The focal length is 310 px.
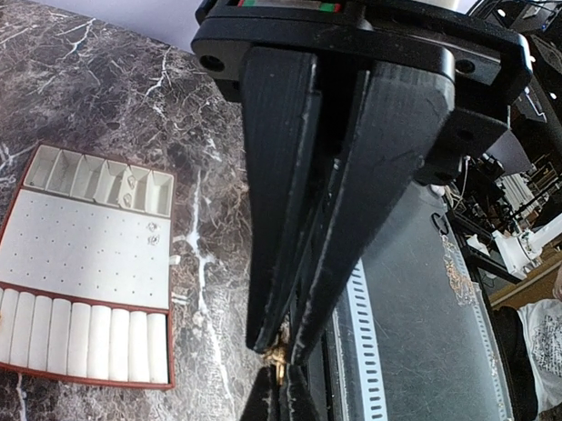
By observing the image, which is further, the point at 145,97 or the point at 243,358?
the point at 145,97

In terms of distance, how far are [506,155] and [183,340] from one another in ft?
13.004

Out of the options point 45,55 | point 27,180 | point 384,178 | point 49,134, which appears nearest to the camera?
point 384,178

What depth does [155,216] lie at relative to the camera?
273 mm

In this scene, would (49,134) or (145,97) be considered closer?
(49,134)

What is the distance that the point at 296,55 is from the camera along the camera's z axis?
6.8 centimetres

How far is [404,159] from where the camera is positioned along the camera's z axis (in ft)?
0.205

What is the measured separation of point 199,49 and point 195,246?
24.8 cm

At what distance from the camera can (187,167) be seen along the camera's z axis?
14.29 inches

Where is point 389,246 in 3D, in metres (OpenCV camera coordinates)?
(0.179, 0.060, 0.492)

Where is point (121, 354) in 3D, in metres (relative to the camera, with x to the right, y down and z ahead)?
(-0.114, 0.103, 0.188)

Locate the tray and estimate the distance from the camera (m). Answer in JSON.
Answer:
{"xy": [81, 256], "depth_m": 0.211}

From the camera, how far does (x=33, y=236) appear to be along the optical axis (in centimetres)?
19.4

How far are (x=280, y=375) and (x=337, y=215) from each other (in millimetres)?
50

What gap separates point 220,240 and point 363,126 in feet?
0.918

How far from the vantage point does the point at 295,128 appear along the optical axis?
7.0cm

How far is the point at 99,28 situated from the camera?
0.442 metres

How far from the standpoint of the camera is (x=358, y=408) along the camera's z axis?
0.281 meters
